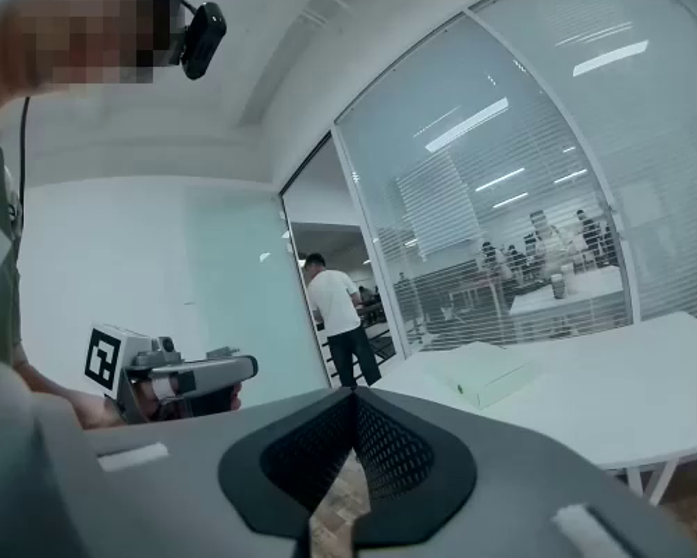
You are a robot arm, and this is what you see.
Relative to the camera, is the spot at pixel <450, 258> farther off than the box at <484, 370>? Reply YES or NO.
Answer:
YES
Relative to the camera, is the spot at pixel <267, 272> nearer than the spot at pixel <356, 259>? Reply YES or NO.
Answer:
YES
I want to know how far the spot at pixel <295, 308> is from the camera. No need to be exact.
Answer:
1.8 metres
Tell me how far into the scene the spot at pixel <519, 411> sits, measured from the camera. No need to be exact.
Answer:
0.3 metres
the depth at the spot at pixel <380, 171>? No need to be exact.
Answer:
1.1 metres
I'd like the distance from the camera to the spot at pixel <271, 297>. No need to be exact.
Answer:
1.7 metres
